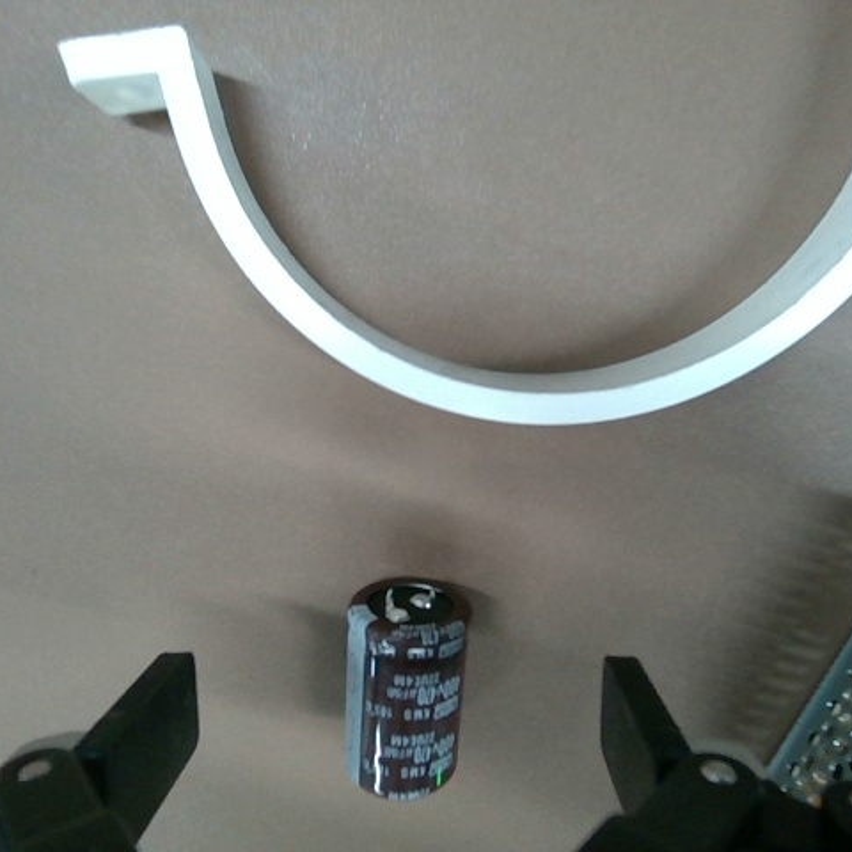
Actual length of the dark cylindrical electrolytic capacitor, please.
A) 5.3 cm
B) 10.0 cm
A
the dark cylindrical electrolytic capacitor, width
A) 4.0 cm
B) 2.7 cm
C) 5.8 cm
B
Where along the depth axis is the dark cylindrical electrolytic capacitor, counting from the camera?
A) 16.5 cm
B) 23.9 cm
A
